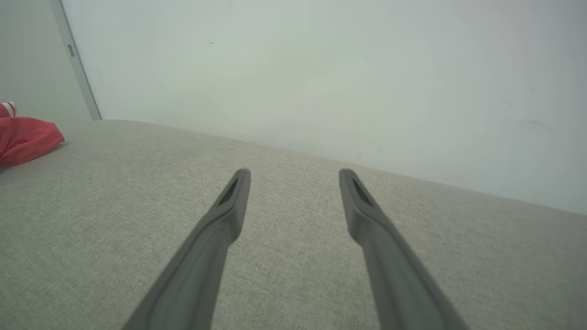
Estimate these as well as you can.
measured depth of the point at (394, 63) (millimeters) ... 401
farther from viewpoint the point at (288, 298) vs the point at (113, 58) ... point at (113, 58)
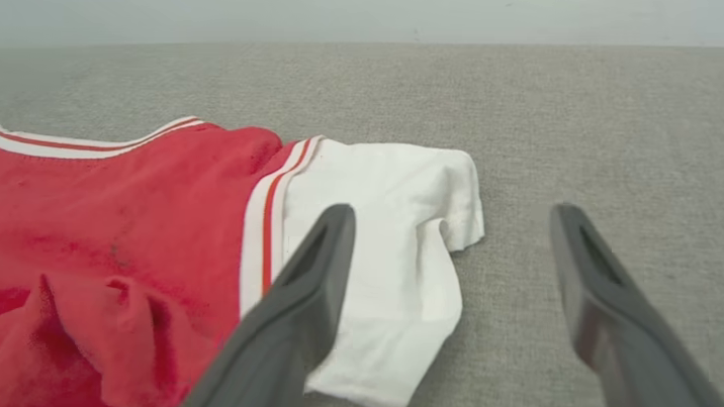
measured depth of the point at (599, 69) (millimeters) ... 335
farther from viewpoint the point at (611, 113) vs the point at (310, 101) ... point at (310, 101)
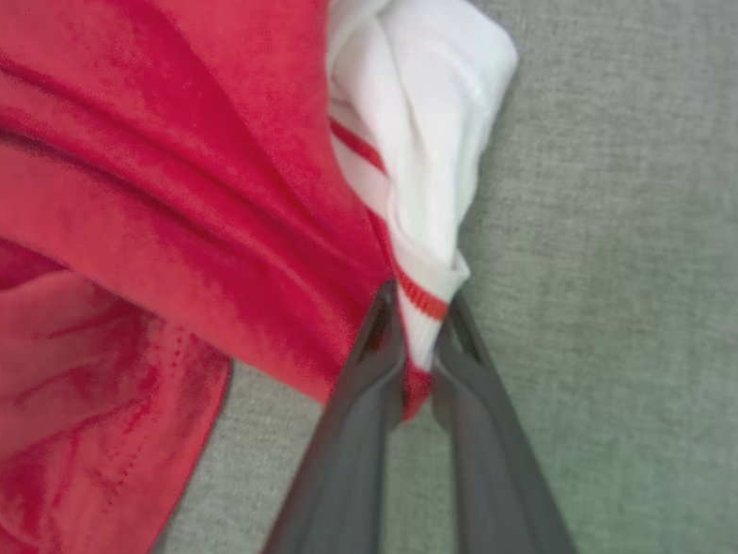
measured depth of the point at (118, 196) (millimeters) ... 114
